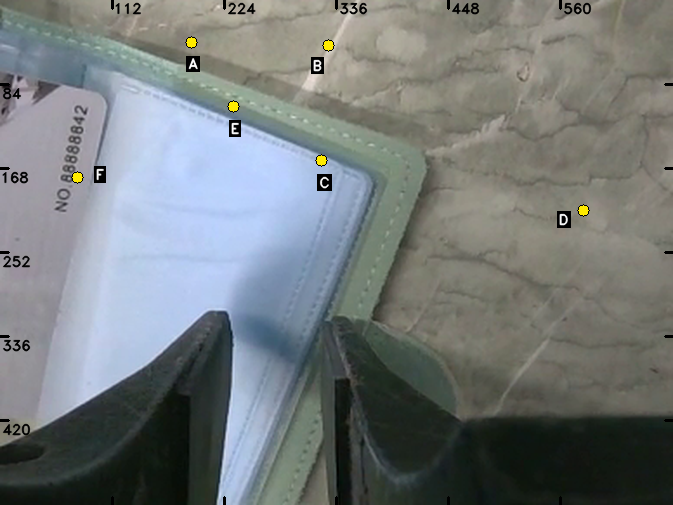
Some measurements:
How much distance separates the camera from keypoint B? 14.5 cm.
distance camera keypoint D 14.5 cm.
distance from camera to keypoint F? 15.1 cm.
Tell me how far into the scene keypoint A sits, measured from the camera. 15.0 cm.
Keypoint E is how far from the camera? 14.8 cm.
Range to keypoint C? 14.5 cm.
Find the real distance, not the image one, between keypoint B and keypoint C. 2.4 cm.
